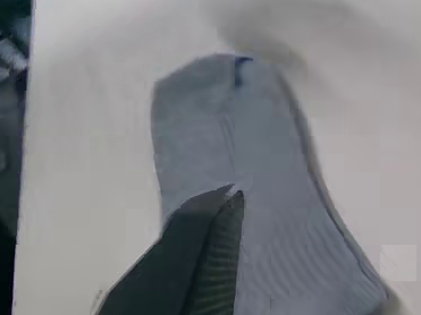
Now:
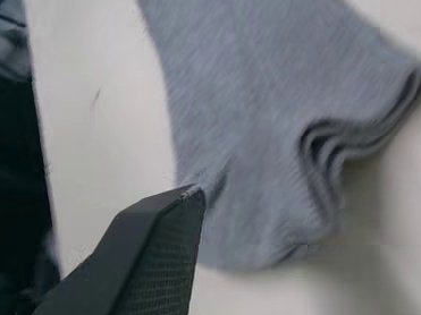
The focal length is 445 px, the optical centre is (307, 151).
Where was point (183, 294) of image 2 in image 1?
on the gripper
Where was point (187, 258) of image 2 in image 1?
on the gripper
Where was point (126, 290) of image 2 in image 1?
on the gripper
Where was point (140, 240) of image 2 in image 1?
on the gripper
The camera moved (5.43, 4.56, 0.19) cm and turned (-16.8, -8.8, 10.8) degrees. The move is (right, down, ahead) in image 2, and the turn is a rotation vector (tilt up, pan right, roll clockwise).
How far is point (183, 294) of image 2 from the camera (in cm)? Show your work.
Match in image 1: it moves with the camera, so can't triangulate
Depth ≈ 8.5 cm
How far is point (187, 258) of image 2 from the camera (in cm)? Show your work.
Match in image 1: it moves with the camera, so can't triangulate
Depth ≈ 8.9 cm
